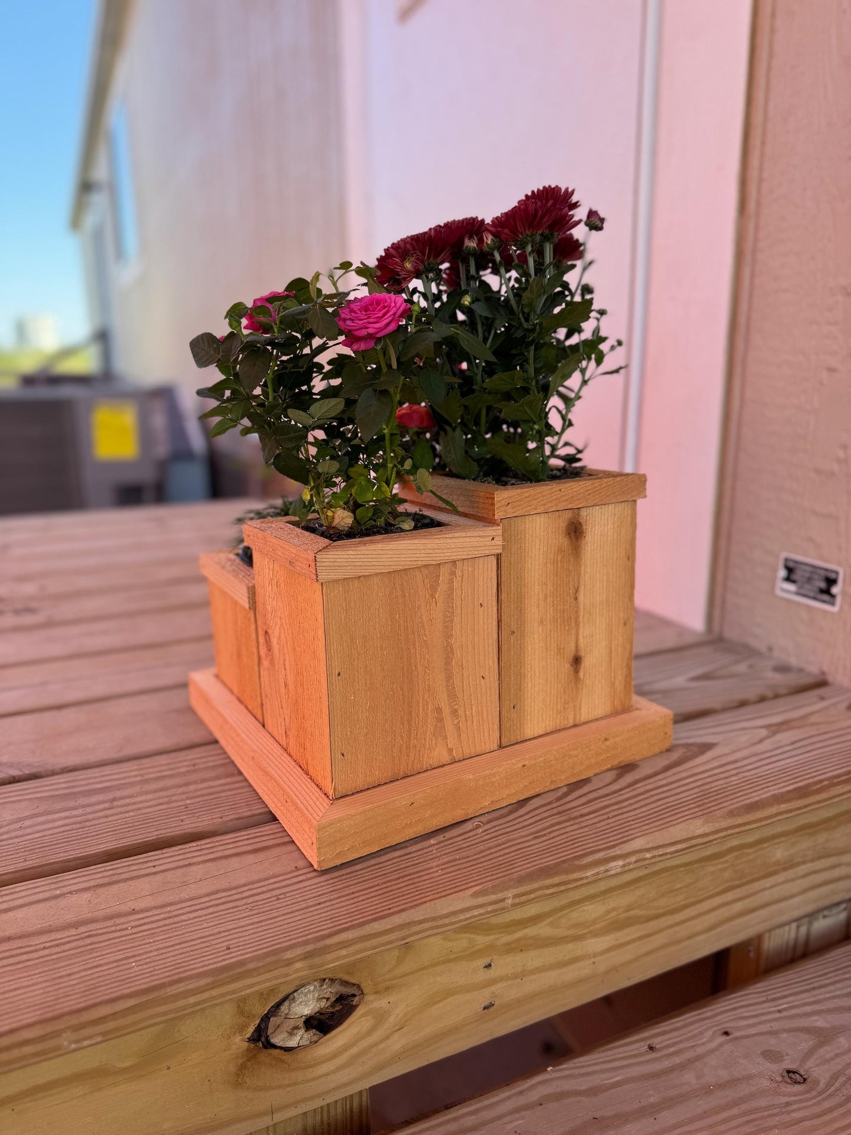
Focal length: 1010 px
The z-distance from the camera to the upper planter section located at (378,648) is 74.0 cm.
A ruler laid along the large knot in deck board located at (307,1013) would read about 8.4 cm.
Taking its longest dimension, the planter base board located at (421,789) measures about 33.3 cm.
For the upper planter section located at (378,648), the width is 17.7 cm.
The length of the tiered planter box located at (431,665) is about 34.3 cm.
